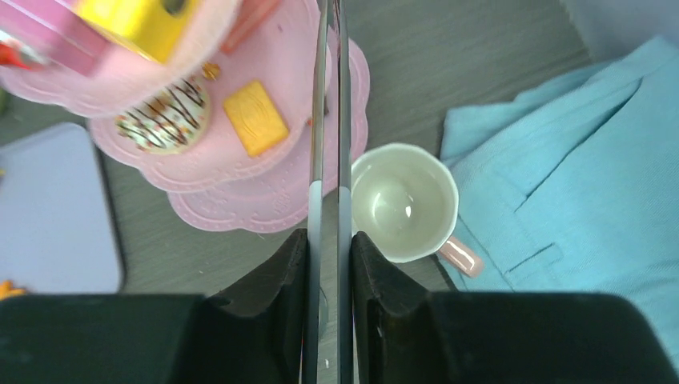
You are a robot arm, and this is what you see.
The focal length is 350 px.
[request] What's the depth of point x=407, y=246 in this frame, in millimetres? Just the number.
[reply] 269
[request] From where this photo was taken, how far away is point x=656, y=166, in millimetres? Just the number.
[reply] 279
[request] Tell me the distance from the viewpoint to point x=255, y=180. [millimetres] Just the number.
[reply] 374
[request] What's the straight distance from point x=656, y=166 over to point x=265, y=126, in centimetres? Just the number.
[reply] 31.5
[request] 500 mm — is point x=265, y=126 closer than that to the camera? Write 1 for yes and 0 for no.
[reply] 1
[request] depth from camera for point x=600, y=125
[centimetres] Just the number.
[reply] 28.8
